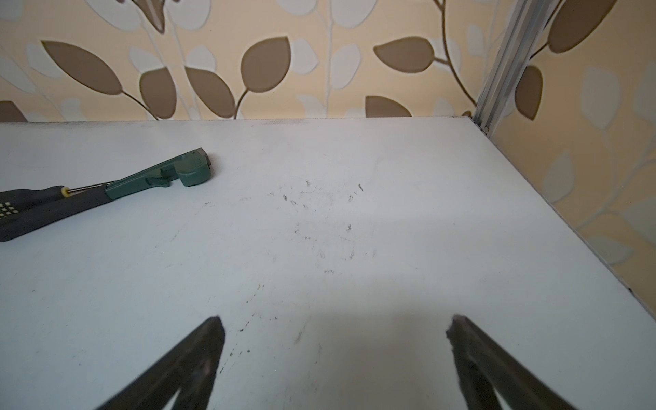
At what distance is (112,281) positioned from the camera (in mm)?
214

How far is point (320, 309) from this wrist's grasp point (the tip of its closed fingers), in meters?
0.11

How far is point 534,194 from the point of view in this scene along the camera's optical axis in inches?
11.35

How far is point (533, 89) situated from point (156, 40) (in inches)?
25.29

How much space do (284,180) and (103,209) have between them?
0.22 meters

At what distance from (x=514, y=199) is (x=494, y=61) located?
10.97 inches

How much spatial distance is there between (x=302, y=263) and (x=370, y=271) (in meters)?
0.07

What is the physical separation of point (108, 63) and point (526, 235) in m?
0.69

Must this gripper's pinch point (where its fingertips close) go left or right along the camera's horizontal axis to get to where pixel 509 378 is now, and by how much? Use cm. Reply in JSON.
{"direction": "right", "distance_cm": 4.8}

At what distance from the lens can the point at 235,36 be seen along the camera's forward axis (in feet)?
1.29

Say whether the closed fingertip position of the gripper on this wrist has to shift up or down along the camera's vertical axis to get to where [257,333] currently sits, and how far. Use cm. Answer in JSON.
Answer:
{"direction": "down", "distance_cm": 4.9}

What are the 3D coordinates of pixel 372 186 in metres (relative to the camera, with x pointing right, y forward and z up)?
(0.048, 0.307, 0.016)

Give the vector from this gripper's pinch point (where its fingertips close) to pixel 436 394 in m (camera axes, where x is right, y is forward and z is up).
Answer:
(0.068, 0.060, -0.072)

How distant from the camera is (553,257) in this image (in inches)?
8.91

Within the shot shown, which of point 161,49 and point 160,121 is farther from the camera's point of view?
point 160,121

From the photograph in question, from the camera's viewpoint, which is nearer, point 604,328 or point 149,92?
point 604,328

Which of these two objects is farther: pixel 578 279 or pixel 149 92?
pixel 149 92

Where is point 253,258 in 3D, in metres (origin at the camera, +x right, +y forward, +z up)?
(-0.083, 0.230, -0.056)

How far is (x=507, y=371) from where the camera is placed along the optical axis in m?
0.06

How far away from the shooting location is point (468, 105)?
46.9cm

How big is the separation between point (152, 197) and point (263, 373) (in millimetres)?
253

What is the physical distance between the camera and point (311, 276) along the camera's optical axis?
0.707ft

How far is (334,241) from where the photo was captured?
244 mm

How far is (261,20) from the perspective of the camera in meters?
0.38

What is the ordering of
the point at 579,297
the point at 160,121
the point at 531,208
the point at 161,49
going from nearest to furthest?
1. the point at 579,297
2. the point at 531,208
3. the point at 161,49
4. the point at 160,121

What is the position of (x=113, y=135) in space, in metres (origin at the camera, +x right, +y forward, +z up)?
(-0.398, 0.410, 0.105)

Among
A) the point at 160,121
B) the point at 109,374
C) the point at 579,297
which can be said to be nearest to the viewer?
the point at 109,374
